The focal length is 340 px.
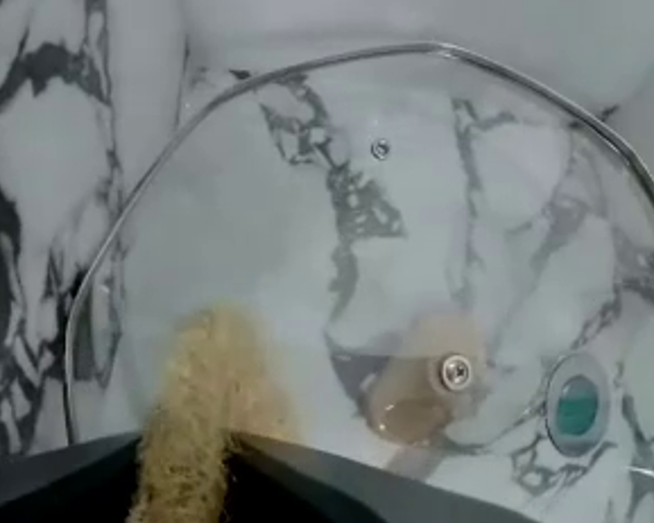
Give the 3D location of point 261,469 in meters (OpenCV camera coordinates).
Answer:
(-0.013, 0.052, 0.077)

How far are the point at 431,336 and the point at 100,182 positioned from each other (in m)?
0.17

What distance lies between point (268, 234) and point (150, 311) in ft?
0.25

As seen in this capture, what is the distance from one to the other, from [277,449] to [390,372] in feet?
0.31

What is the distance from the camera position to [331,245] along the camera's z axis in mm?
194

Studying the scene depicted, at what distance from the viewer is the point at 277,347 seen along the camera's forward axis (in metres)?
0.17

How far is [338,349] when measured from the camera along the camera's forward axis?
0.18 metres

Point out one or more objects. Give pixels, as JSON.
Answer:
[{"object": "small screw", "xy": [455, 372]}, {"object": "glass pot lid", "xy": [469, 213]}, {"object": "teal vent", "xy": [575, 410]}]

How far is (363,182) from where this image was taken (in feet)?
0.69

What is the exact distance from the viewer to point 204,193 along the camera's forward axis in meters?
0.19

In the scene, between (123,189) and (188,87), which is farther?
(188,87)

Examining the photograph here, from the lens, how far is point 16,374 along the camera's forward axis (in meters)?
0.07

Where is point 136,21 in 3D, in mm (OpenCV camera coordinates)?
(-79, -115, 123)

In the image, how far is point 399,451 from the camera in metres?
0.17

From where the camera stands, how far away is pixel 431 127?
0.23 metres

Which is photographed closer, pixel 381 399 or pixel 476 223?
pixel 381 399

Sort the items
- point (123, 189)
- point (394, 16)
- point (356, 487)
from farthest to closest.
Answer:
point (394, 16), point (123, 189), point (356, 487)

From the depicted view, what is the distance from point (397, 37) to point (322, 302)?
169 millimetres
